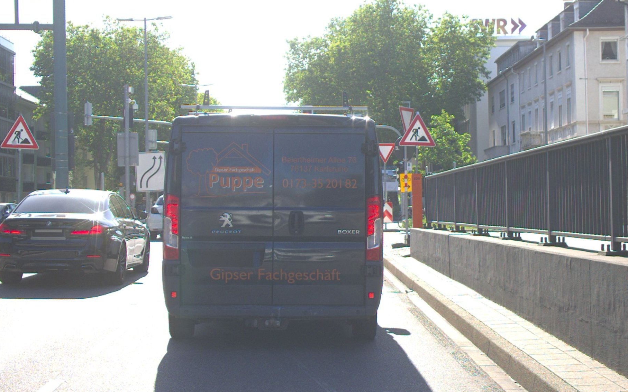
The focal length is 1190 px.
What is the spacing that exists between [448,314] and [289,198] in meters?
4.35

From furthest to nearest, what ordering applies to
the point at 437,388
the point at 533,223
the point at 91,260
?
the point at 91,260, the point at 533,223, the point at 437,388

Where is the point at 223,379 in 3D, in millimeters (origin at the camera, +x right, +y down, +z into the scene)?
(-721, 1449, 9400)

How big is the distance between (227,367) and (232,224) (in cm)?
126

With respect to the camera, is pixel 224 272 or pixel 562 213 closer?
pixel 224 272

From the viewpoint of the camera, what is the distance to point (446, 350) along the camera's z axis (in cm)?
1115

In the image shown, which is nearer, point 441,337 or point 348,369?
point 348,369

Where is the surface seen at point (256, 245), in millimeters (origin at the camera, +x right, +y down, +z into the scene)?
(-501, 430, 10389)

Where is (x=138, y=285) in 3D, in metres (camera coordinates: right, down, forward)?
(-2.71, 1.37, 18.33)

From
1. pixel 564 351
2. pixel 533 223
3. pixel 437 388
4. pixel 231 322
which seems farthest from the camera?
pixel 533 223

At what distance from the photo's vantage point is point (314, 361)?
1030 cm

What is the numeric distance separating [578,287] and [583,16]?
72271 millimetres

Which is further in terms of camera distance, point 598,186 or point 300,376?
point 598,186

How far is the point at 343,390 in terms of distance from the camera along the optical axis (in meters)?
8.83

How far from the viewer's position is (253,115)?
1169 cm

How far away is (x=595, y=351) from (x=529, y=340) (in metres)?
1.43

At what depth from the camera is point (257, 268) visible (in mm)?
10490

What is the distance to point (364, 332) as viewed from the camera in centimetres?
1112

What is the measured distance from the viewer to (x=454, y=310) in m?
13.5

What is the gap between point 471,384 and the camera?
9.14 m

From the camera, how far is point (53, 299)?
621 inches

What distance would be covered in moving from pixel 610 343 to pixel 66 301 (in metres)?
8.72

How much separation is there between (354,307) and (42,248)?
24.7ft
